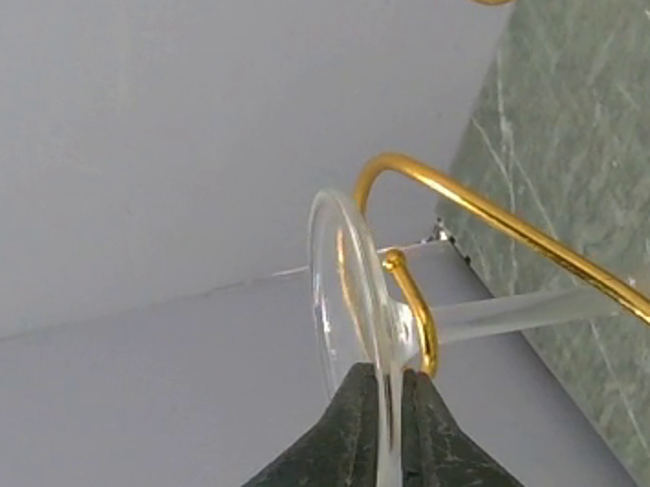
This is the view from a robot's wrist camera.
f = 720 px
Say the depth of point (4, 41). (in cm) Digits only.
43
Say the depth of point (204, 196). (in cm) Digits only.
58
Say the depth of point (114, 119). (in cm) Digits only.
50
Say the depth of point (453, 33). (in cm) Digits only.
57
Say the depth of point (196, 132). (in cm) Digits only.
53
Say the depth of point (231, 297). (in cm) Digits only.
64
